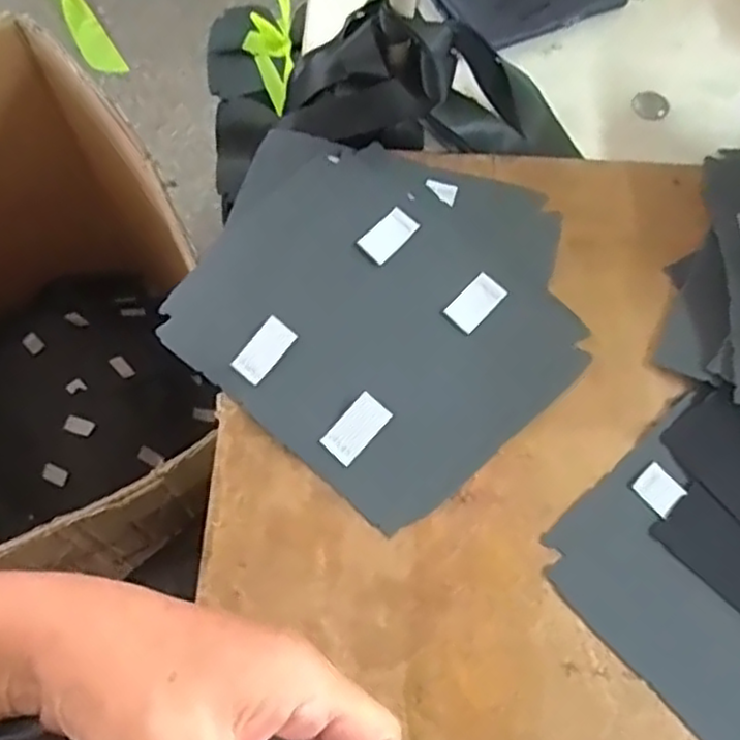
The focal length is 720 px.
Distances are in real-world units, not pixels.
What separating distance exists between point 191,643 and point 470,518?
0.652 ft

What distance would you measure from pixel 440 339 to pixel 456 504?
94mm

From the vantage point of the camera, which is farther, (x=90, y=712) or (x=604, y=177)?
(x=604, y=177)

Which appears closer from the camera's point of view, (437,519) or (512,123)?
(437,519)

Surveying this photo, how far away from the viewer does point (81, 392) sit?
3.352ft

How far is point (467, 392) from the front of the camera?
1.327 ft

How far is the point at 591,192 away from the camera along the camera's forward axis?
0.463 meters

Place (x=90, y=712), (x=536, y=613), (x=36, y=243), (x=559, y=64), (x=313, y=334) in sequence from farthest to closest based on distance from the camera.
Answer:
(x=36, y=243) > (x=559, y=64) > (x=313, y=334) > (x=536, y=613) > (x=90, y=712)

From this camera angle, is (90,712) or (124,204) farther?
(124,204)

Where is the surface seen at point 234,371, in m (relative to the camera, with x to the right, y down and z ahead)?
(-0.076, 0.001, 0.403)

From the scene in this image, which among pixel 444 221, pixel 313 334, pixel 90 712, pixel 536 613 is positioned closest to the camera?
pixel 90 712

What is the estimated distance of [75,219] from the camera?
41.85 inches

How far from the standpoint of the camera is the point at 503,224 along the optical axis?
446 mm

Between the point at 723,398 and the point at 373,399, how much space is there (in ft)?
0.630

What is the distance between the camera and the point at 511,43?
512 millimetres

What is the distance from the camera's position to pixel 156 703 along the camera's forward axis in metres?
0.197

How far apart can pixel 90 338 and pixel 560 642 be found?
891 millimetres

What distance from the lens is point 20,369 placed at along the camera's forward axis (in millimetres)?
1034

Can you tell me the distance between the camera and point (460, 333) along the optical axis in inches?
16.42

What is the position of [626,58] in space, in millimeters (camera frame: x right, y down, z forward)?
(186, -226, 524)

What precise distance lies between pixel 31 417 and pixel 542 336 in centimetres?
81.9

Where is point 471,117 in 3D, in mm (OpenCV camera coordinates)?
(70, -175, 500)

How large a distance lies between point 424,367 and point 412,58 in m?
0.196
